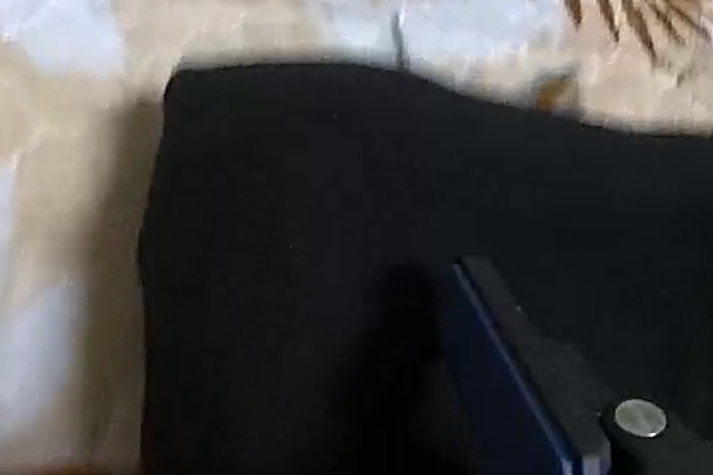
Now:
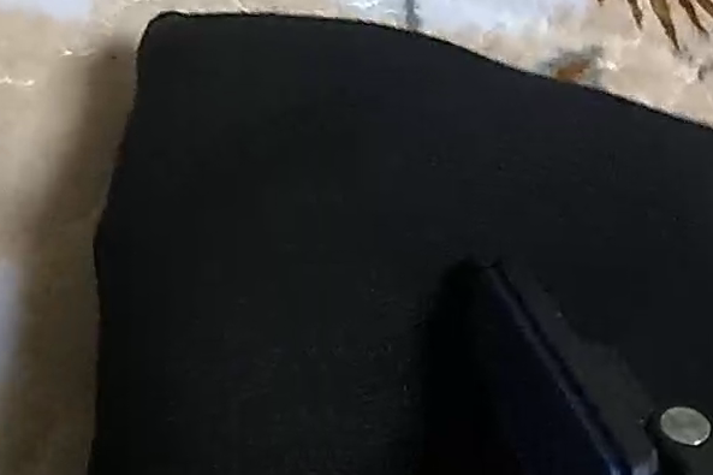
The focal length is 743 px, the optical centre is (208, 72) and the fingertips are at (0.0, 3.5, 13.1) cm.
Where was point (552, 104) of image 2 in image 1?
[525, 124]
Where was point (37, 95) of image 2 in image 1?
[84, 140]
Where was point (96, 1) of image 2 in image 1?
[127, 59]
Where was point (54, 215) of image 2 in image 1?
[104, 237]
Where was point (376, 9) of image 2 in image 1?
[370, 48]
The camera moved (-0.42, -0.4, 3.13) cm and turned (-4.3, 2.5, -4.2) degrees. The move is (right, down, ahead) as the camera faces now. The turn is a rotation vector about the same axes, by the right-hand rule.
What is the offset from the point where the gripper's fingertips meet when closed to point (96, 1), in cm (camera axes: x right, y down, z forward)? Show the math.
Same point in image 1: (127, 59)
Lens distortion: small
With the camera's turn undone = (127, 59) rotated by (4.3, -2.5, 4.2) degrees = (97, -4)
Parallax in y = -4 − 1 = -5 px, too small to triangulate
Depth ≈ 17.9 cm
Right of the camera = (x − centre x) × depth ÷ focal length = (96 − 208) × 17.9 ÷ 743 = -2.7 cm
Down from the camera = (y − centre y) × depth ÷ focal length = (1 − 72) × 17.9 ÷ 743 = -1.7 cm
From the fingertips = (right, down, depth) − fingertips = (-2.7, -1.7, 17.9) − (0.0, 3.5, 13.1) = (-2.7, -5.2, 4.8) cm
If I closed now, would that point be between the fingertips? no
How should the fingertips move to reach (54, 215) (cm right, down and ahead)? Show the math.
Same point in image 1: (104, 237)
Lens distortion: small
With the camera's turn undone = (104, 237) rotated by (4.3, -2.5, 4.2) degrees = (63, 171)
Parallax in y = 171 − 215 = -44 px
Pixels from centre = 171 − 72 = 99 px
Depth = (focal length × move down − pixels from centre × move ahead) ÷ parallax = (743 × (-0.4) − 99 × 3.13) ÷ (-44) = (-297.2 − 309.87) ÷ (-44) = -607.07 ÷ (-44) = 13.8 cm
Right of the camera = (x − centre x) × depth ÷ focal length = (54 − 208) × 13.8 ÷ 743 = -2.9 cm
Down from the camera = (y − centre y) × depth ÷ focal length = (215 − 72) × 13.8 ÷ 743 = 2.7 cm
From the fingertips = (right, down, depth) − fingertips = (-2.9, 2.7, 13.8) − (0.0, 3.5, 13.1) = (-2.9, -0.8, 0.7) cm
If I closed now, would that point be between the fingertips? maybe
